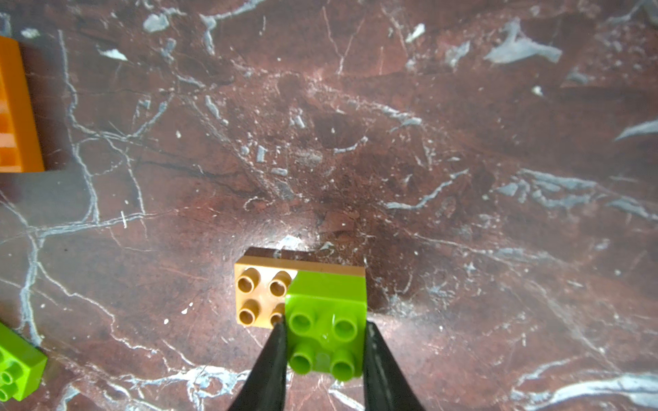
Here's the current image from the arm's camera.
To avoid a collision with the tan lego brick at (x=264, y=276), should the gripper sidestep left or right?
Right.

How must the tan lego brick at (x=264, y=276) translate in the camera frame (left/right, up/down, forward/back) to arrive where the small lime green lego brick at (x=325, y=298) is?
2.9 centimeters to the right / 0.1 centimeters down / 2.2 centimeters back.

